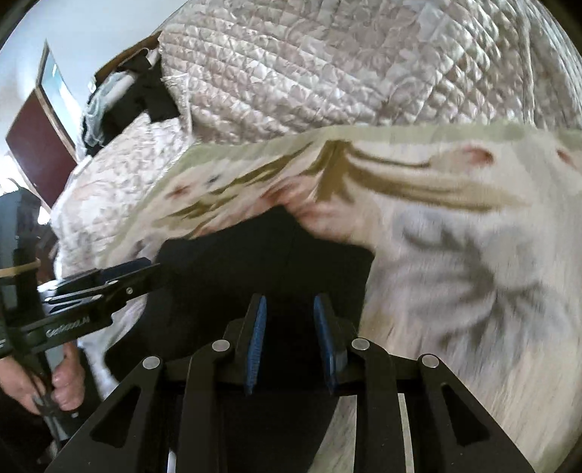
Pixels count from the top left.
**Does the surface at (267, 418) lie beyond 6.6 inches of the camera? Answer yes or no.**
No

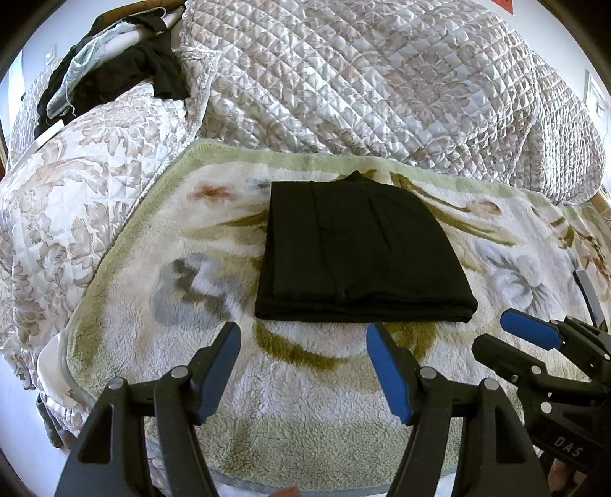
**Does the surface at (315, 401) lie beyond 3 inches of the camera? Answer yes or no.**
Yes

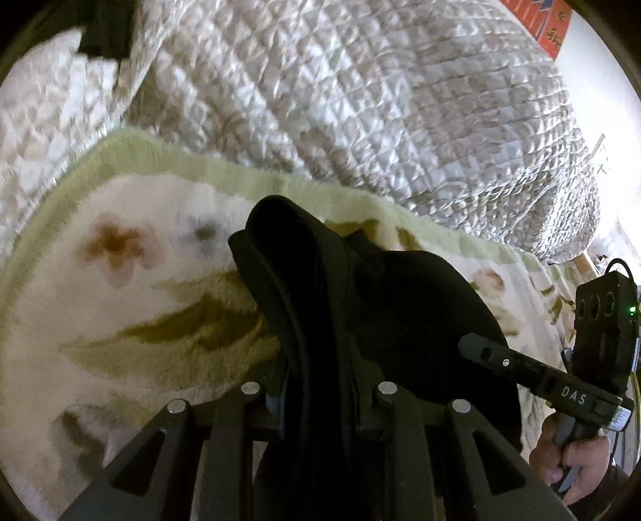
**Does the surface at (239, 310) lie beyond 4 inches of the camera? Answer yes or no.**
Yes

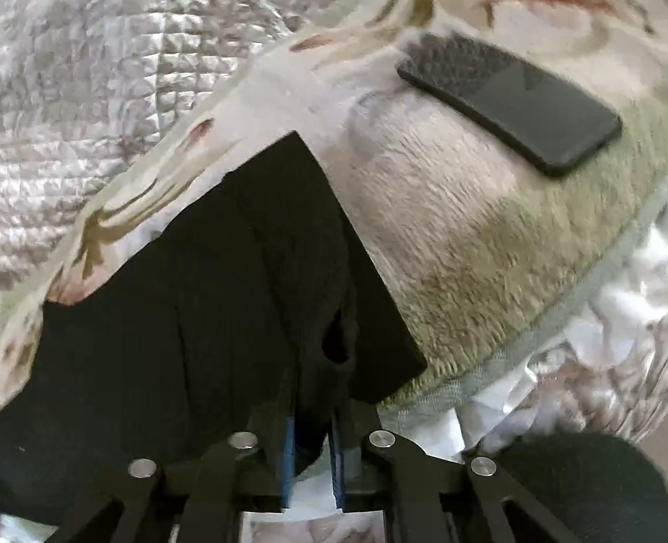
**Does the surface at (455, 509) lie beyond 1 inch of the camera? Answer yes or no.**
Yes

